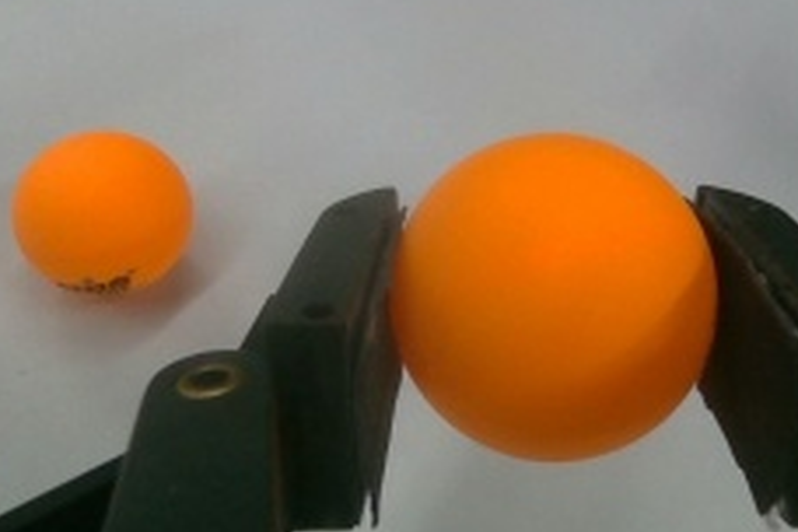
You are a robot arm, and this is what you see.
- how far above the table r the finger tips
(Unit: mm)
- 101 mm
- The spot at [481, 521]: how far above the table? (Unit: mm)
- 0 mm
